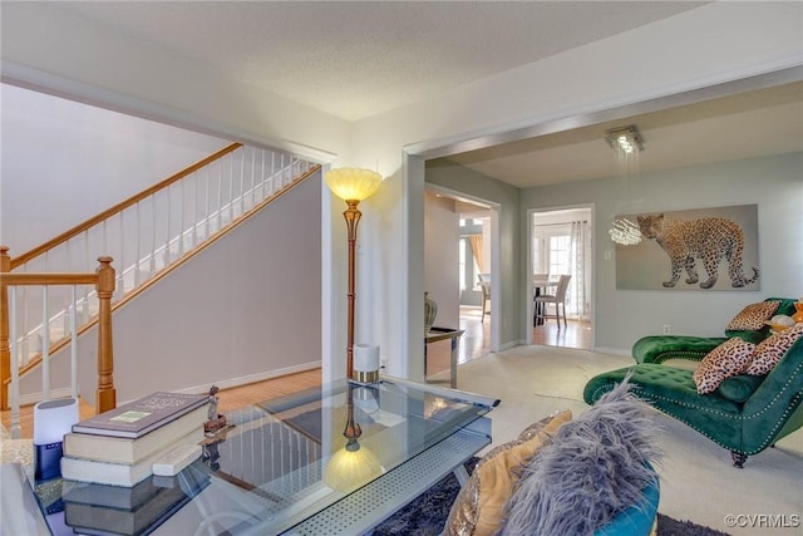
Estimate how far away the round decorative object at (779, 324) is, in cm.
328.1
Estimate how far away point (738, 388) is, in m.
2.262
